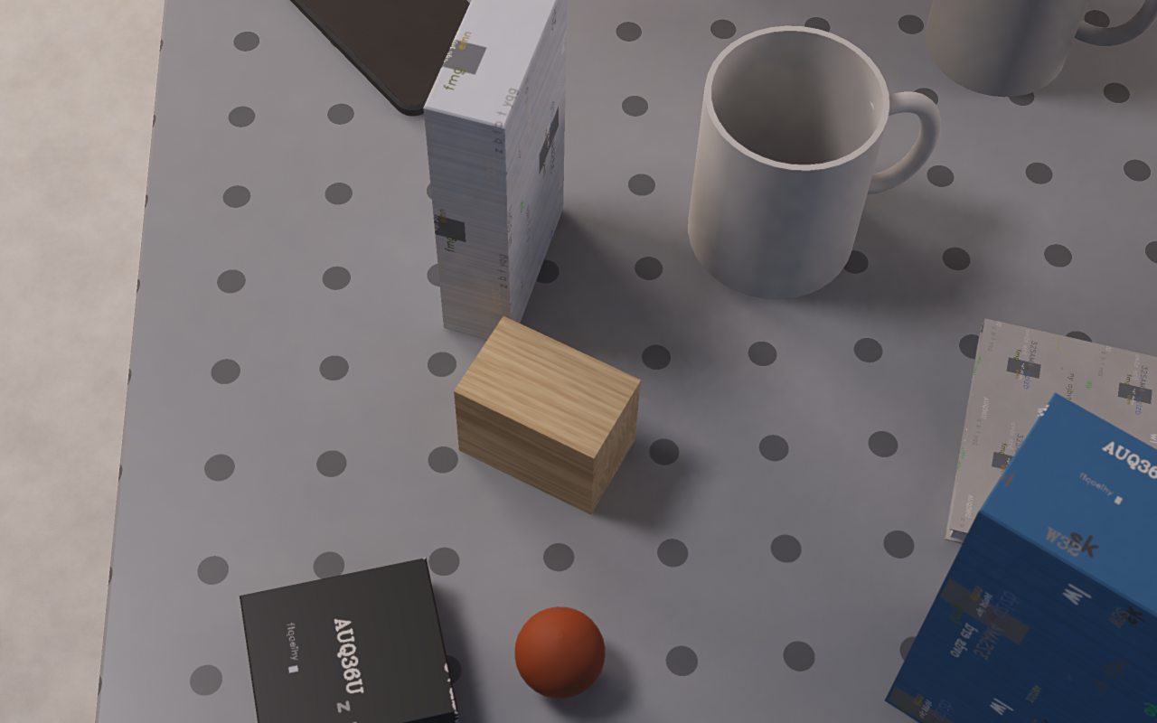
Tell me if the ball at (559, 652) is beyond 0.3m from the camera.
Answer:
yes
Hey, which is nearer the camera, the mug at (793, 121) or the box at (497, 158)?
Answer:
the box
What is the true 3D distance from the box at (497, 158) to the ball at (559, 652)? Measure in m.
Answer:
0.212m
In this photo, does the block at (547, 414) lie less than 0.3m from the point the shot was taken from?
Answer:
no
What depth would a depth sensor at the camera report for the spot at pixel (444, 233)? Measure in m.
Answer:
0.793m
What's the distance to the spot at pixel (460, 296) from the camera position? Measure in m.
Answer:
0.836m
